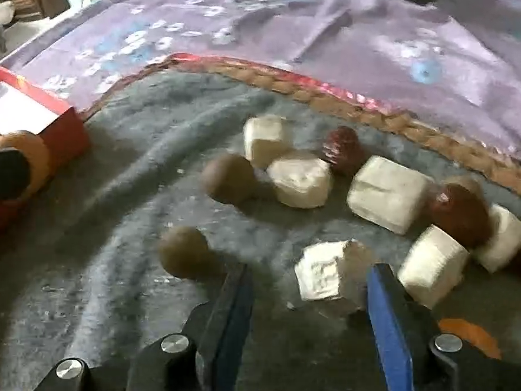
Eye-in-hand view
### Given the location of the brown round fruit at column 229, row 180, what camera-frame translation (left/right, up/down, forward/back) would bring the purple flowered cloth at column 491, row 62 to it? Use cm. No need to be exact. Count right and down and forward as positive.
[-16, 8, -6]

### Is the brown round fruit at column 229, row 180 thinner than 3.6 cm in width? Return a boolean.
true

